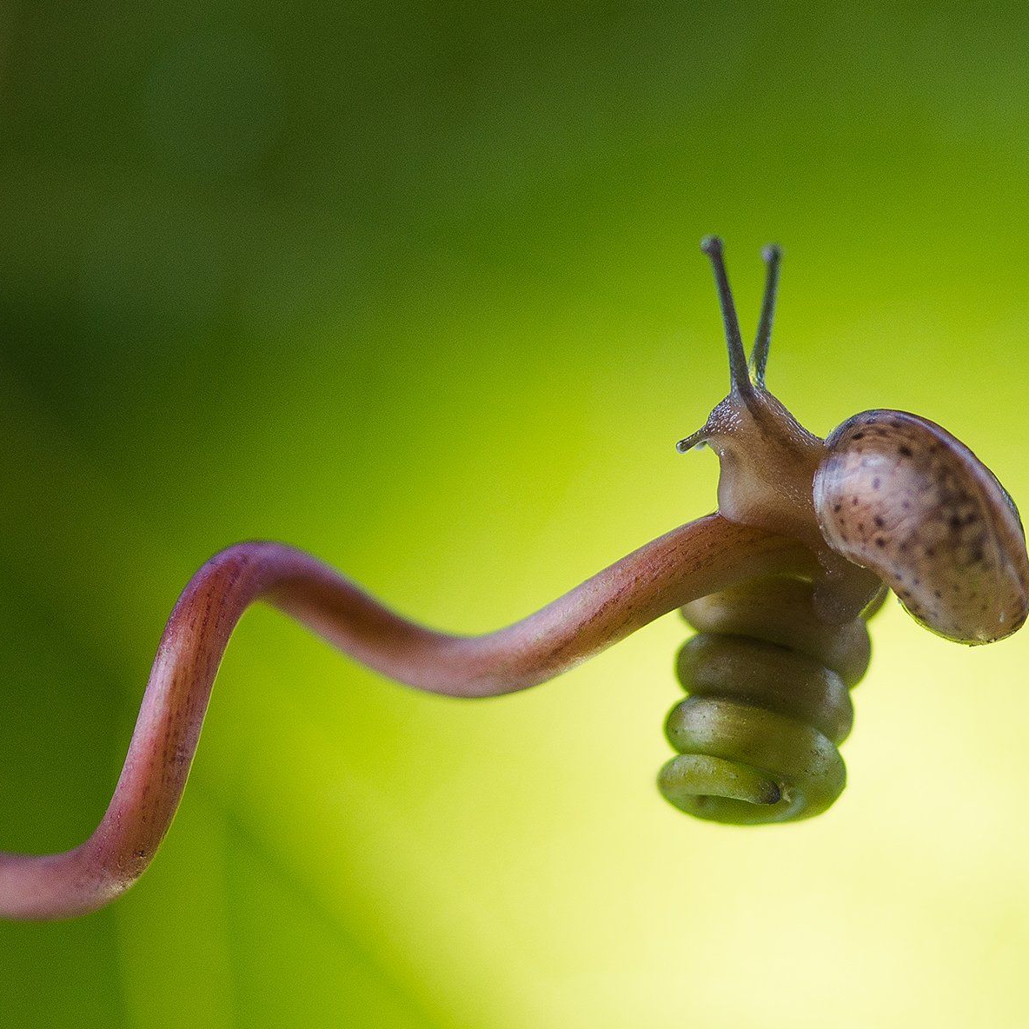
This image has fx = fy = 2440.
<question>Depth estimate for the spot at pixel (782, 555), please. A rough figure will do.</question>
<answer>4 in.</answer>
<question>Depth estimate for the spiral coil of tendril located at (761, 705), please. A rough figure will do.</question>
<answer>4 in.</answer>
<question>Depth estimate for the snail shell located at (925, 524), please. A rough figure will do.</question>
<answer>4 in.</answer>
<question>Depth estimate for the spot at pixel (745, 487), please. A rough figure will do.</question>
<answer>4 in.</answer>
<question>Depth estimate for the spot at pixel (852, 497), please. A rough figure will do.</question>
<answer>4 in.</answer>
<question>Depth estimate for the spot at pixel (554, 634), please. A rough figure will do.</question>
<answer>4 in.</answer>
